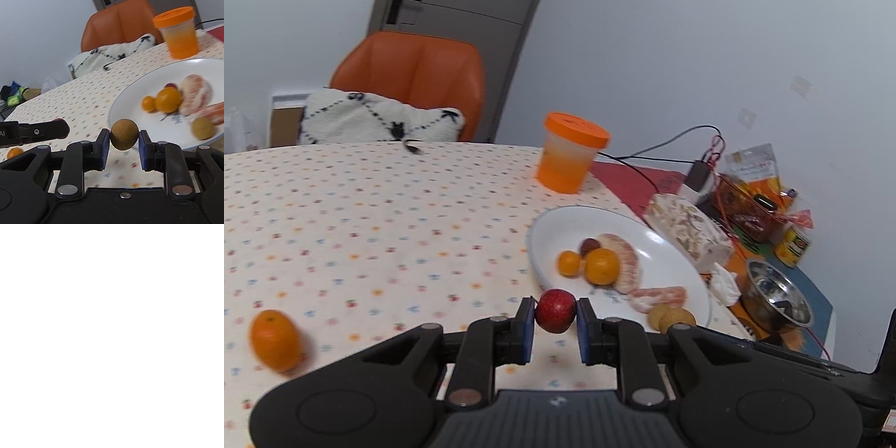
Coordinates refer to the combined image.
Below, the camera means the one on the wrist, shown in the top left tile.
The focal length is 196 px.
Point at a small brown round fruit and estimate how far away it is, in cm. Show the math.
Position in the image: (124, 134)
Edge pixels: (124, 119), (124, 150)
Apparent size = 150 - 119 = 31 px
Actual size ≈ 2.2 cm
Depth = focal length · actual size / apparent size = 196 · 2.2 / 31 = 13.9 cm
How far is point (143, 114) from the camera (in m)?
0.31
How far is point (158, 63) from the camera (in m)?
0.47
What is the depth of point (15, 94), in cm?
180.7
